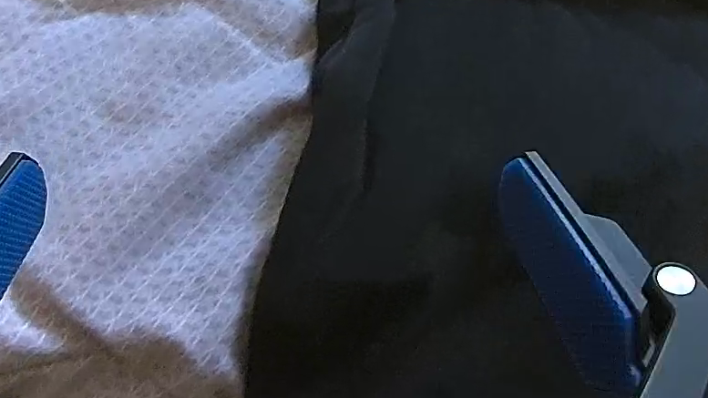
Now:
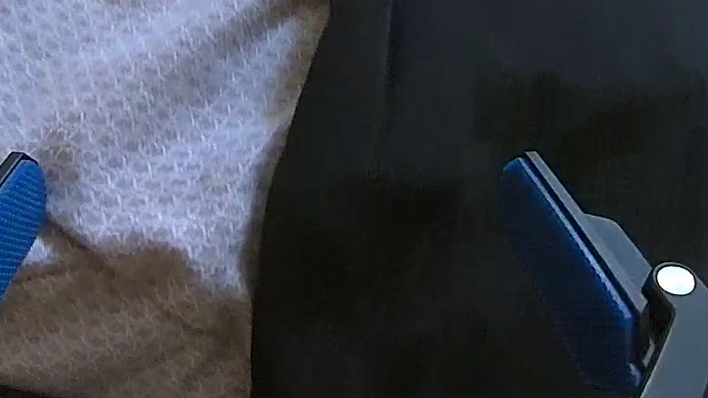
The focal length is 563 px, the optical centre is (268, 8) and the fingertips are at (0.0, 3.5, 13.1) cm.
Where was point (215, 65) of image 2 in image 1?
[209, 179]
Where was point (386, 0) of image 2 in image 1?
[362, 116]
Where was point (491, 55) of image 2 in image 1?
[465, 154]
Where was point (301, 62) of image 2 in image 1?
[287, 171]
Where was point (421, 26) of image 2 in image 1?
[395, 136]
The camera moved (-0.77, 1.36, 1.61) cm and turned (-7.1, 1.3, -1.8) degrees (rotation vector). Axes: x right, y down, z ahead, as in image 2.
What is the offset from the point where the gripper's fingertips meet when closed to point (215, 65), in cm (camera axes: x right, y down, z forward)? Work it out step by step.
Match in image 1: (209, 179)
Lens distortion: too large to triangulate
Estimated depth ≈ 14.0 cm
Right of the camera = (x - centre x) × depth / focal length = (215 - 268) × 14.0 / 563 = -1.3 cm
Down from the camera = (y - centre y) × depth / focal length = (65 - 8) × 14.0 / 563 = 1.4 cm
Offset = (right, down, depth) - fingertips = (-1.3, 1.4, 14.0) - (0.0, 3.5, 13.1) = (-1.3, -2.1, 0.9) cm
If I closed now, would that point be between the fingertips? maybe
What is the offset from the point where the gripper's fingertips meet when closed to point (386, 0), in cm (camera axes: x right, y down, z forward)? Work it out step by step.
Match in image 1: (362, 116)
Lens distortion: too large to triangulate
Estimated depth ≈ 14.1 cm
Right of the camera = (x - centre x) × depth / focal length = (386 - 268) × 14.1 / 563 = 3.0 cm
Down from the camera = (y - centre y) × depth / focal length = (0 - 8) × 14.1 / 563 = -0.2 cm
Offset = (right, down, depth) - fingertips = (3.0, -0.2, 14.1) - (0.0, 3.5, 13.1) = (3.0, -3.7, 1.0) cm
If I closed now, would that point be between the fingertips? no
